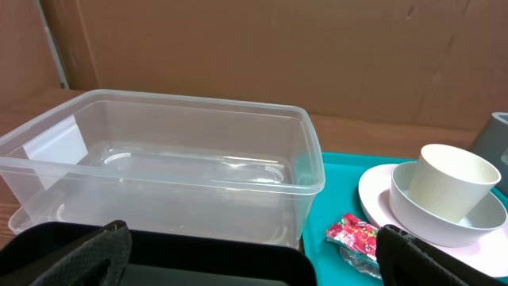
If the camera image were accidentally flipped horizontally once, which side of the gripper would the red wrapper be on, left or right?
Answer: Left
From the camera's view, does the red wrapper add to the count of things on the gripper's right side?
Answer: Yes
